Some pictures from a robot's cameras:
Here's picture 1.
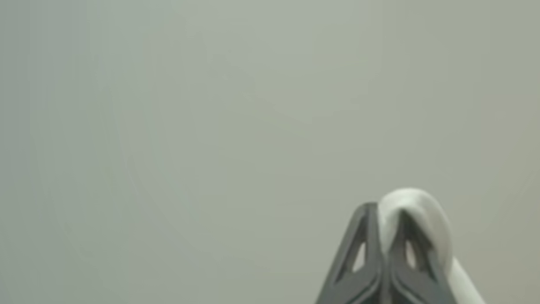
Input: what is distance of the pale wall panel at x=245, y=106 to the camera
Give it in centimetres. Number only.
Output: 46.6
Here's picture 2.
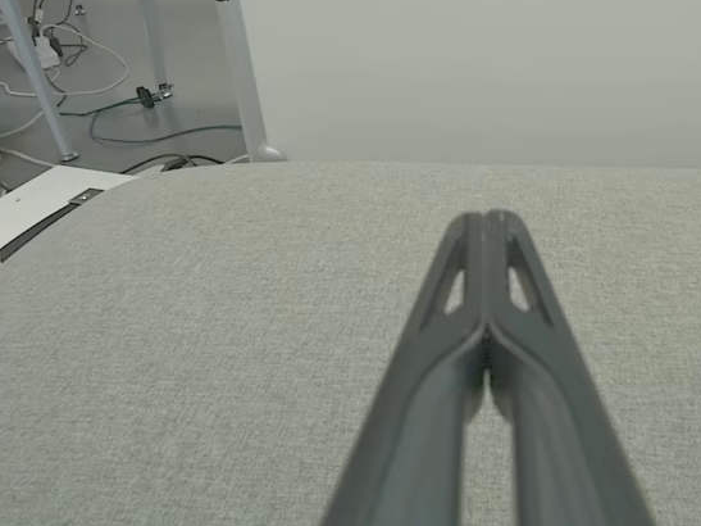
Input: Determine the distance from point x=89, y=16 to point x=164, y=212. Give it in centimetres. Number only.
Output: 229.9
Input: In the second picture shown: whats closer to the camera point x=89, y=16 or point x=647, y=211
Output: point x=647, y=211
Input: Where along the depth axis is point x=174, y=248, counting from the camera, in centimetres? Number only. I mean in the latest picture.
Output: 42.4
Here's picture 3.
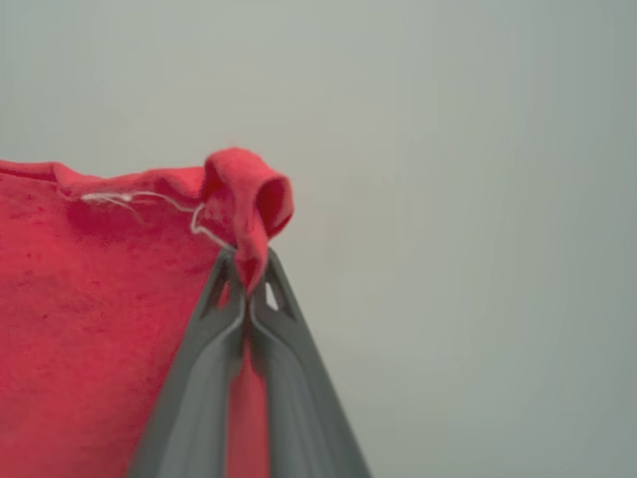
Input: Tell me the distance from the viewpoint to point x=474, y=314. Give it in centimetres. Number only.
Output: 40.3
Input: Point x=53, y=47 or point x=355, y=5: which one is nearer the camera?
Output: point x=355, y=5
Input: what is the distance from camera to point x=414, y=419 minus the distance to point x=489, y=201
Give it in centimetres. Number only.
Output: 9.6
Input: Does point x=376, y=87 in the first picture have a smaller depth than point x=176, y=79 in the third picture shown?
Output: No.
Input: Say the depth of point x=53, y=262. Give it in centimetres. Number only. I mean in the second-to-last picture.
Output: 44.5
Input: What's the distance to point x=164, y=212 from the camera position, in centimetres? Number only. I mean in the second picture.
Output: 46.9
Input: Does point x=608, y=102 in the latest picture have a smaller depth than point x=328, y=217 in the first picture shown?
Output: Yes.
